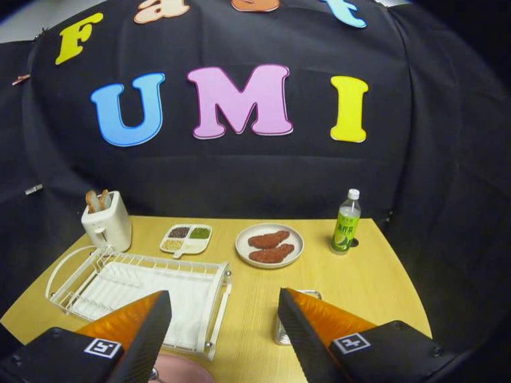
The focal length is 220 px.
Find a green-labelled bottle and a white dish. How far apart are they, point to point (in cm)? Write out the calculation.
Green-labelled bottle: at (349, 210), depth ≈ 50.8 cm
White dish: at (260, 229), depth ≈ 71.2 cm
Offset in the image plane ≈ 22.1 cm
Depth offset = 71.2 - 50.8 = 20.4 cm
Straight-line distance = sqrt(offset in the image plane^2 + depth offset^2) = sqrt(22.1^2 + 20.4^2) = 30.1 cm
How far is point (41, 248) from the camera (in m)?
0.773
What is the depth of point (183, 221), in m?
0.835
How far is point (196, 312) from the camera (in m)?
0.427
